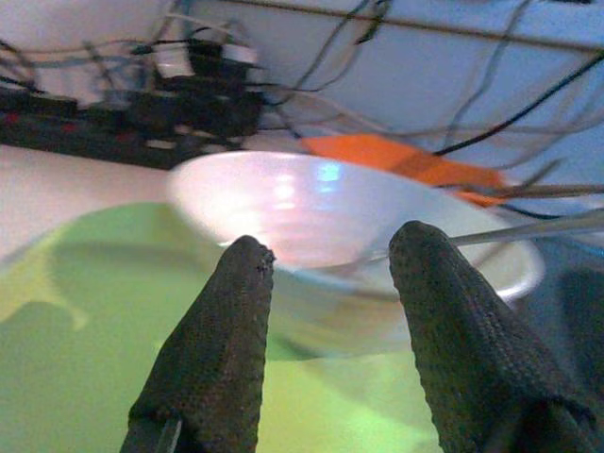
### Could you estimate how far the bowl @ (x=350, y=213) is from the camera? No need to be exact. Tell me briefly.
The camera depth at the bowl @ (x=350, y=213) is 224 mm.

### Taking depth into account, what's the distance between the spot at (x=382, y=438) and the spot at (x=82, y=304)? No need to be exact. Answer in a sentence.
distance from the spot at (x=382, y=438) to the spot at (x=82, y=304) is roughly 145 mm

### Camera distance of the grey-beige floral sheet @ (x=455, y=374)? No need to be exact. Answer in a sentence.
The camera can't see the grey-beige floral sheet from here.

